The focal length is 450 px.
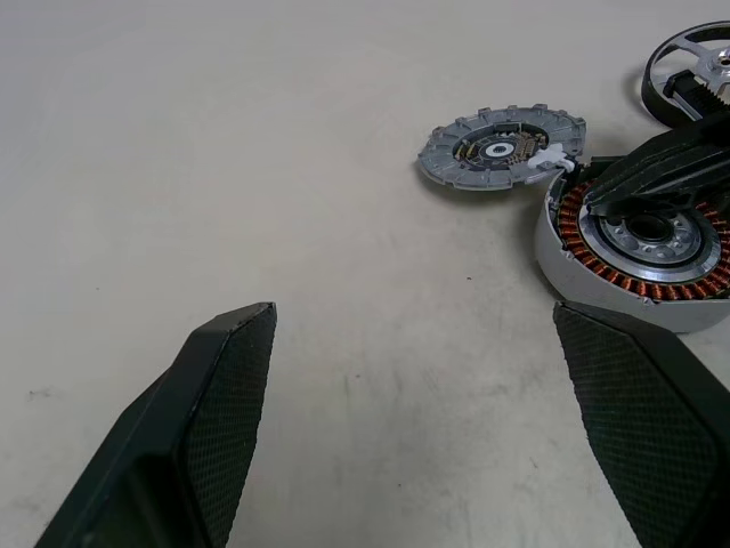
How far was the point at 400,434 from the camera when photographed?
17.9 centimetres

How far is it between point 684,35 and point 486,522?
0.32 metres

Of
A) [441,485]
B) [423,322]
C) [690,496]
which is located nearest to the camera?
[690,496]

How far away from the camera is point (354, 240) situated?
241mm

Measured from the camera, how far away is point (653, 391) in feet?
0.23

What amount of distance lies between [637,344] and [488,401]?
0.395ft

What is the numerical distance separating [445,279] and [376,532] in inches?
4.55

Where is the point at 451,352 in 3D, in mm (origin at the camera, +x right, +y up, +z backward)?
(38, -34, -200)

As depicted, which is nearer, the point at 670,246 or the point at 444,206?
the point at 670,246

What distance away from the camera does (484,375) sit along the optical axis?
0.633 feet

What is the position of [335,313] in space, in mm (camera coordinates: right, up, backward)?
(-14, -18, -215)

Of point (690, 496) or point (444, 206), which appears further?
point (444, 206)

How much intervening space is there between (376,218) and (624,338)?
0.18 m

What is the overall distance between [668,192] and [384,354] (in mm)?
140

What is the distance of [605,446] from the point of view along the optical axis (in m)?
0.08

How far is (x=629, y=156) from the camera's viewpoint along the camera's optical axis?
0.20 meters

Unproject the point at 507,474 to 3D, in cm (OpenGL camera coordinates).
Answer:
(5.3, -7.4, -16.8)

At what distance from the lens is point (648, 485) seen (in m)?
0.07

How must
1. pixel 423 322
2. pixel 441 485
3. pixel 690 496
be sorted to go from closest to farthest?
pixel 690 496
pixel 441 485
pixel 423 322

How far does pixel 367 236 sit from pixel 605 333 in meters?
0.17

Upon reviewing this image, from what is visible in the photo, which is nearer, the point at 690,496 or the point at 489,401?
the point at 690,496

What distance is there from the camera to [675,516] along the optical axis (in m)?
0.06

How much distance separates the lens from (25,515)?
0.545ft
